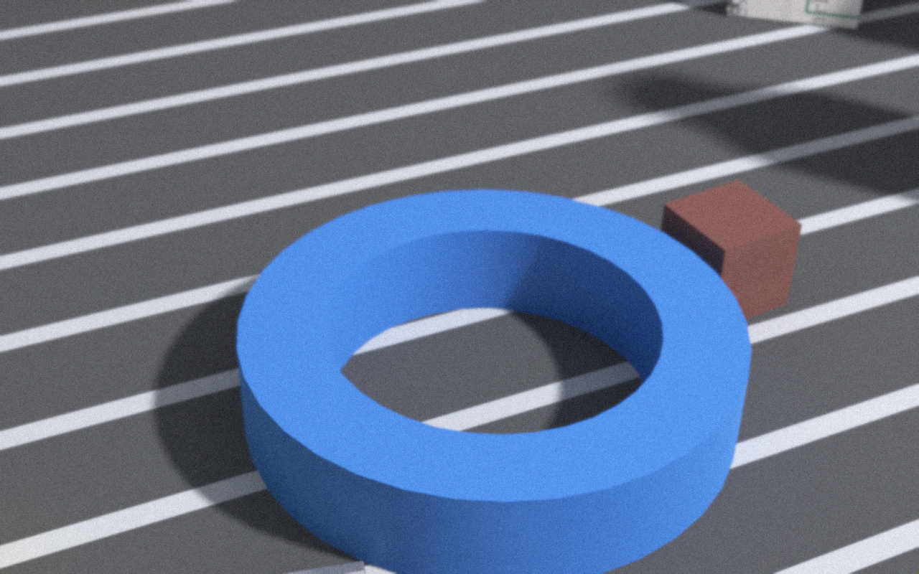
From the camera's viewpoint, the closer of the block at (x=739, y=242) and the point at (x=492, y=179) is the block at (x=739, y=242).
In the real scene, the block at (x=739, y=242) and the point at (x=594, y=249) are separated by four centimetres, point to point.
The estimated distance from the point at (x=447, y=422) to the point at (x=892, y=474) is ten centimetres.
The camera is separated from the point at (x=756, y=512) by twenty-nine centimetres.
